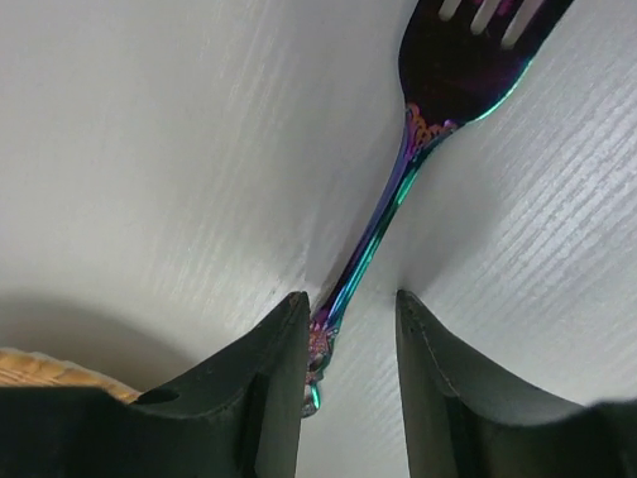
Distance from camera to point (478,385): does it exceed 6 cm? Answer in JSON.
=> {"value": true}
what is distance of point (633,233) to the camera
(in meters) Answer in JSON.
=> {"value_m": 0.116}
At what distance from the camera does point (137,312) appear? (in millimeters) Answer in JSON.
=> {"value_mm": 183}
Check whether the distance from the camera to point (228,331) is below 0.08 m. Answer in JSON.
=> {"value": false}
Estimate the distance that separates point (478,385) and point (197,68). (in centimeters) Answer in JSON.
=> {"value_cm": 9.6}
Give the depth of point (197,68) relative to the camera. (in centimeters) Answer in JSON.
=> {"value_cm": 12.2}
